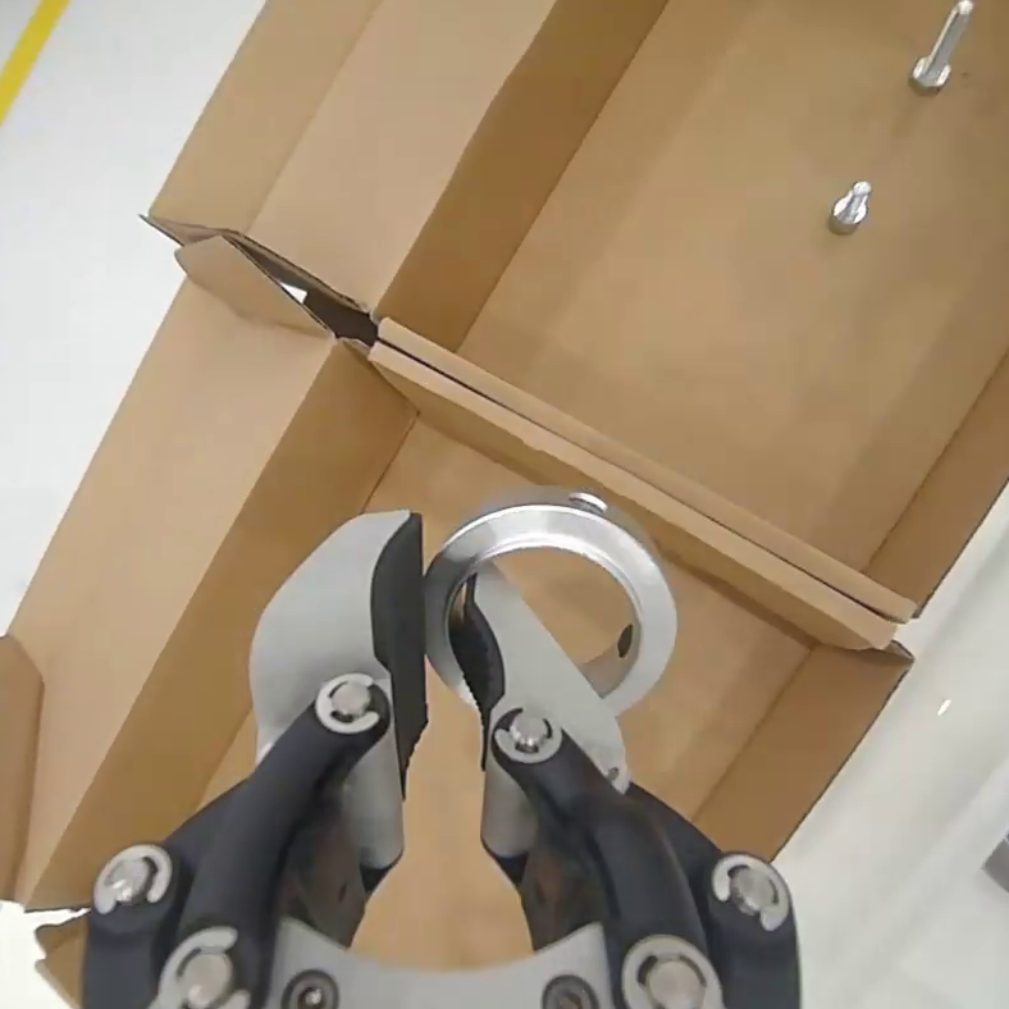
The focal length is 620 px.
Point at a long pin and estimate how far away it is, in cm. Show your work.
Position in the image: (939, 48)
Opposite edges: (918, 92), (973, 6)
Size in pixels = √((973 − 918)² + (92 − 6)²) = 102 px
True size ≈ 3.5 cm
Depth = focal length × true size / size in pixels = 620 × 3.5 / 102 = 21.3 cm
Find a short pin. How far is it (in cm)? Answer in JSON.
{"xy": [845, 208], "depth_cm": 23.8}
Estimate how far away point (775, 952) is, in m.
0.067
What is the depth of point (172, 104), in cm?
118.6
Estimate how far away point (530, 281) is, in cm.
28.6
